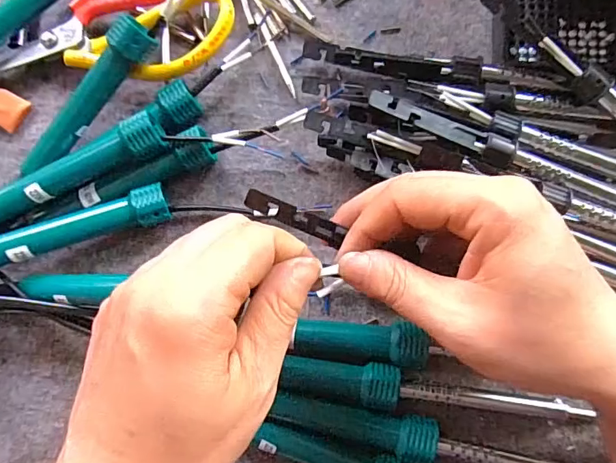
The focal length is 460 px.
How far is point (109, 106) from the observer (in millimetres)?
319

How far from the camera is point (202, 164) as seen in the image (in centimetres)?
29.4

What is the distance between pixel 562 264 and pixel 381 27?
0.674ft

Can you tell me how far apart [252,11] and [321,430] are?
0.27 meters

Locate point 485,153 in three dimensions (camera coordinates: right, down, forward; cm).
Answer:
(9.8, -4.3, 24.6)

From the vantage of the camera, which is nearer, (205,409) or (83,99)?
(205,409)

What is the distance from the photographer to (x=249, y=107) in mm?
307

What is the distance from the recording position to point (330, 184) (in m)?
0.29

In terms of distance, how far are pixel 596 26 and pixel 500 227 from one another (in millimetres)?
188

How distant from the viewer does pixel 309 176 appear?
296mm

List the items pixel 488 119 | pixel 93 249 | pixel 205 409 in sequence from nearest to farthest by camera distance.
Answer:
1. pixel 205 409
2. pixel 488 119
3. pixel 93 249

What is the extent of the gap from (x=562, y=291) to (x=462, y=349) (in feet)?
0.14

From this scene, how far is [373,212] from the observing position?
0.20m

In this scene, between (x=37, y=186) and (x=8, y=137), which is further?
(x=8, y=137)

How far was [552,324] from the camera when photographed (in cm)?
16.5

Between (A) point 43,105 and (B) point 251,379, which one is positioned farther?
(A) point 43,105

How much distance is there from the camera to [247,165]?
0.995 feet

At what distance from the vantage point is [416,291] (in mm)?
186

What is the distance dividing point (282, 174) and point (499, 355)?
177 mm

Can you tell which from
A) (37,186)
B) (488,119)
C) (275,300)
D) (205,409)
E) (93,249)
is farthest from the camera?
(93,249)

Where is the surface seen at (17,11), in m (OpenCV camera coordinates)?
(-0.193, -0.147, 0.324)

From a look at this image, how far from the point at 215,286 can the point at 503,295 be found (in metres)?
0.11

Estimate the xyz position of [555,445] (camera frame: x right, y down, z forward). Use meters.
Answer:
(0.145, 0.125, 0.258)
